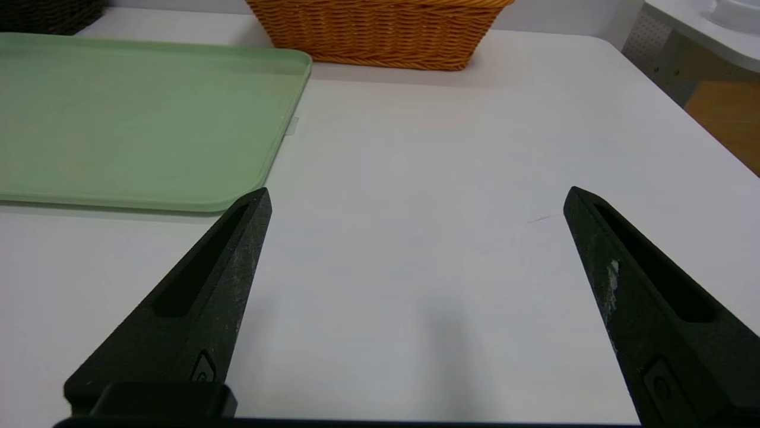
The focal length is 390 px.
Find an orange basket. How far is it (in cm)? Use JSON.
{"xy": [420, 34], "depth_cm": 41.1}
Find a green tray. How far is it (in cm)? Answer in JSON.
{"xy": [143, 123], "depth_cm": 33.5}
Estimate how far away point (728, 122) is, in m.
1.853
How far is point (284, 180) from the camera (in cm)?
29.2
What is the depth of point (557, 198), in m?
0.292
